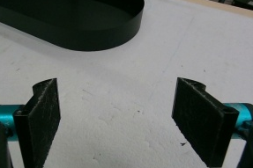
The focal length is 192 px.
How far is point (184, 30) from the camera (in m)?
0.274
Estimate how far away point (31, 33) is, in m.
0.260
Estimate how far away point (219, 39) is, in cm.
25.9
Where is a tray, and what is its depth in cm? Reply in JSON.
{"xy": [65, 19], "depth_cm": 29.0}
